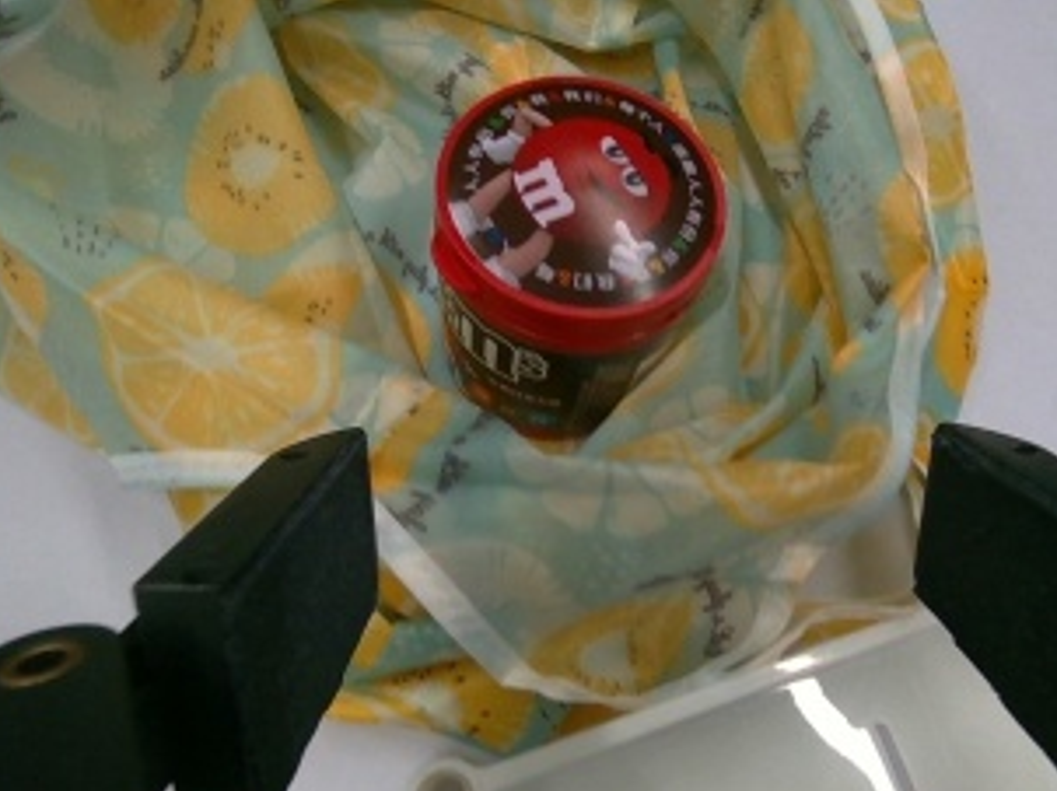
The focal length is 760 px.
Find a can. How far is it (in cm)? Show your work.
Location: (575, 239)
Edges: (439, 167), (678, 326)
Size in pixels = sqrt((678 - 439)^2 + (326 - 167)^2) = 287 px
Actual size ≈ 6.2 cm
Distance from the camera = focal length * actual size / size in pixels = 760 * 6.2 / 287 = 16.4 cm
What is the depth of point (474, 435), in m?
0.16
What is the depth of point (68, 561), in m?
0.19
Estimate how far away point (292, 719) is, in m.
0.07
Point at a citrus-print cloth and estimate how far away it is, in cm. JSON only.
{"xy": [215, 127], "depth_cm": 20.4}
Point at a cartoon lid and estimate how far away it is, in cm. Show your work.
Location: (582, 190)
Edges: (439, 192), (719, 192)
Size in pixels = 719 - 439 = 280 px
Actual size ≈ 6.2 cm
Distance from the camera = focal length * actual size / size in pixels = 760 * 6.2 / 280 = 16.8 cm
